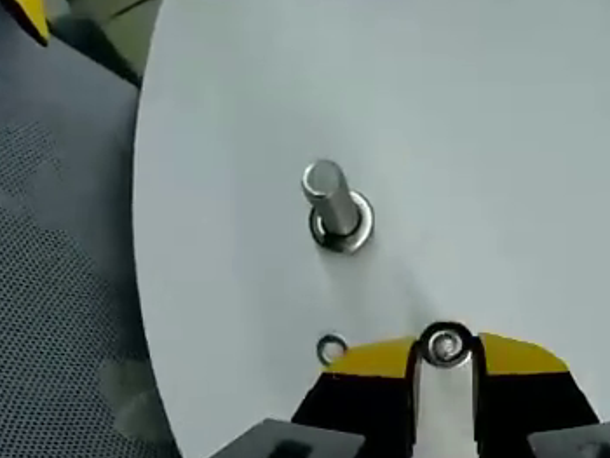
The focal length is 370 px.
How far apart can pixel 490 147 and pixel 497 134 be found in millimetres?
12

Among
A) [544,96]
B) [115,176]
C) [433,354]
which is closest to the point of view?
[433,354]

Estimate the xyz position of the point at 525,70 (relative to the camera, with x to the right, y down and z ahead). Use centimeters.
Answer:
(16.6, -12.4, 22.9)

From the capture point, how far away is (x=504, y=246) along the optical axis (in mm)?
193

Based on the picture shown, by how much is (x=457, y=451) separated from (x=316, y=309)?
114 millimetres

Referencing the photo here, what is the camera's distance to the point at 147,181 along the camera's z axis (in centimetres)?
28.0

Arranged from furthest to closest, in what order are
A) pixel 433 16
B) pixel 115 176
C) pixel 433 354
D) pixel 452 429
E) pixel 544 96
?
pixel 115 176 → pixel 433 16 → pixel 544 96 → pixel 452 429 → pixel 433 354

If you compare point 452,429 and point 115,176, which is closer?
point 452,429

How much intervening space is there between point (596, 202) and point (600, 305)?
0.231ft

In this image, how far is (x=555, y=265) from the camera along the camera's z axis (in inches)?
7.09

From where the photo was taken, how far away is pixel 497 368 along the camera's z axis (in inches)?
3.20

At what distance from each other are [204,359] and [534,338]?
197 millimetres

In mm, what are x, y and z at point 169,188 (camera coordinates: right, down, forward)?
(-106, -26, 271)

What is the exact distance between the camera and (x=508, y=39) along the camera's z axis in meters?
0.24

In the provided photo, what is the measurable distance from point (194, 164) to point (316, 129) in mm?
98

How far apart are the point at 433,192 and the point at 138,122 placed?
265 millimetres

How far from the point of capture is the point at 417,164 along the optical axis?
0.23 meters

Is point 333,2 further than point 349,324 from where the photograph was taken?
Yes

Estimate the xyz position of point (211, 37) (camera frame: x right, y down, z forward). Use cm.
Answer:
(-10.6, -18.1, 32.8)

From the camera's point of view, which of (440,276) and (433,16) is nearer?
(440,276)

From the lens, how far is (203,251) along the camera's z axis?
24.5cm

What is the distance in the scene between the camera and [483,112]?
0.740 ft

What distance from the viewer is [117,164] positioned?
30.3cm
